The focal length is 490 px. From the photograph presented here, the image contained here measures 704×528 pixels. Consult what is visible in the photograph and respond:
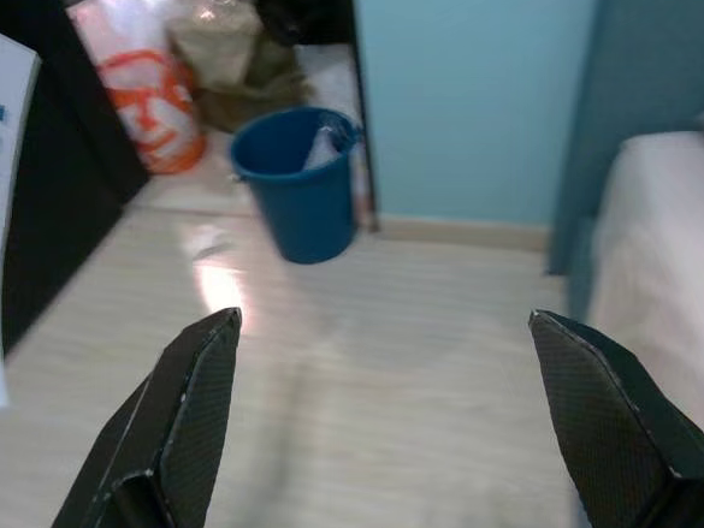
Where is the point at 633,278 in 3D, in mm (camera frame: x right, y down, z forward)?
(321, 17, 568)

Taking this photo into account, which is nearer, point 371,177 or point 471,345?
point 471,345

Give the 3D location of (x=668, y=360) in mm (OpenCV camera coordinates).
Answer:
(284, 87, 449)

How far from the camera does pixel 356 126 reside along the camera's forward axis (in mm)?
1061

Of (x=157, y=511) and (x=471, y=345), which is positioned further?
(x=471, y=345)

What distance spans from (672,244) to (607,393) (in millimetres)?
571

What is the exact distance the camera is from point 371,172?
1.095 m

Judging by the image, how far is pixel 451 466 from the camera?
0.818 meters

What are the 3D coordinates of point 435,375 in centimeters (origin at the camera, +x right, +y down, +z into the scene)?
(15.4, 20.8, 92.2)

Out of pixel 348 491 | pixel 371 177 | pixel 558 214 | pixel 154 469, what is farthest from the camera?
pixel 371 177

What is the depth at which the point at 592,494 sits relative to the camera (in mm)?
86

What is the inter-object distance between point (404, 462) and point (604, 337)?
31.49 inches

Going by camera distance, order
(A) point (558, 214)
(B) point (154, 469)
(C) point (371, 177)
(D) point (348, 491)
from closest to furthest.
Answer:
(B) point (154, 469), (D) point (348, 491), (A) point (558, 214), (C) point (371, 177)

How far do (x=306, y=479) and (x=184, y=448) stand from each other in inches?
32.23

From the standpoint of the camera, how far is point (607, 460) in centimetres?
8.1

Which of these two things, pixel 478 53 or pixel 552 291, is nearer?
pixel 478 53

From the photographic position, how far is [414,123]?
0.966 meters

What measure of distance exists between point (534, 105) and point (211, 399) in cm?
91.9

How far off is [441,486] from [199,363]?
81.3 centimetres

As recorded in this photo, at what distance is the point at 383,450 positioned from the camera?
0.841 m

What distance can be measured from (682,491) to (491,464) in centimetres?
82.7

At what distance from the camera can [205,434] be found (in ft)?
0.270

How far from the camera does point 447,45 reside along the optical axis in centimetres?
84.9
